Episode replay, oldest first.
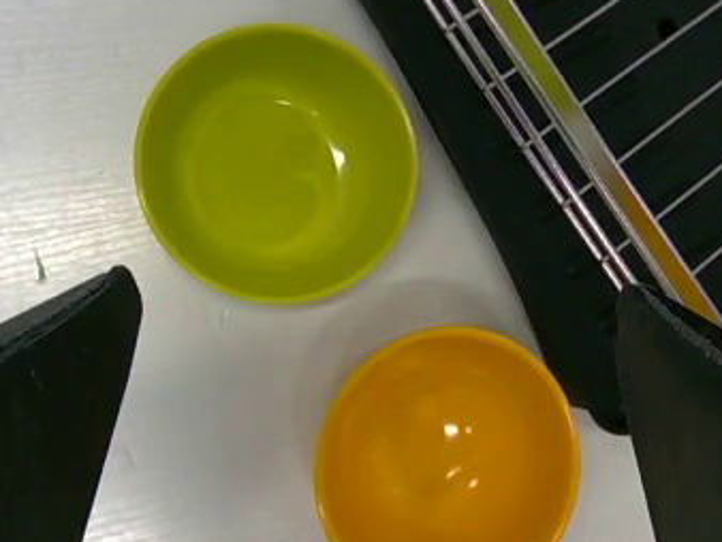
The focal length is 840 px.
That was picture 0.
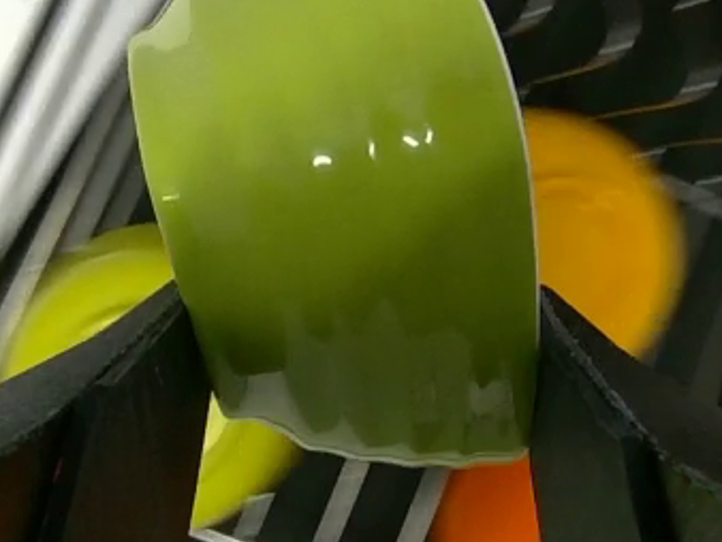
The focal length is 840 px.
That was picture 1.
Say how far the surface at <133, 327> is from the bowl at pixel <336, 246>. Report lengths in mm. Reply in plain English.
Close to 31 millimetres.
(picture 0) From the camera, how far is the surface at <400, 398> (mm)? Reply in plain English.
365 millimetres or so.
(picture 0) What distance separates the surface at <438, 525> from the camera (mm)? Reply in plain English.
Somewhere near 372 millimetres.
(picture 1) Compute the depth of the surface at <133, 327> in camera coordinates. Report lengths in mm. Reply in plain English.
118 millimetres, roughly.
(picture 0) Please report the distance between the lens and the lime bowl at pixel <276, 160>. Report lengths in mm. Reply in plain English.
It's about 373 millimetres away.
